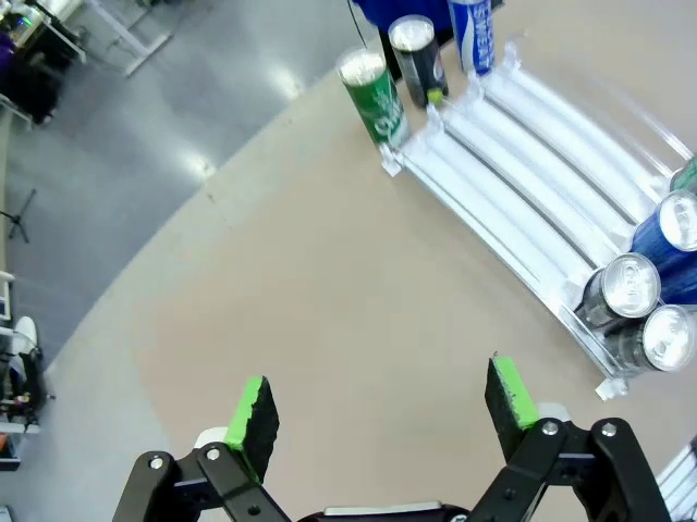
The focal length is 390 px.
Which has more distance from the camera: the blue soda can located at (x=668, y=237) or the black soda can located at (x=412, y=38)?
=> The black soda can.
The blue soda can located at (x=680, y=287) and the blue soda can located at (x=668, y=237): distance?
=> Around 65mm.
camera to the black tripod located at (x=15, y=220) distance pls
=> Around 2515mm.
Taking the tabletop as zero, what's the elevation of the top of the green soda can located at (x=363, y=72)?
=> Around 131mm.
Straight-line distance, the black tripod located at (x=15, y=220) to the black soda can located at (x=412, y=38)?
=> Around 3626mm.
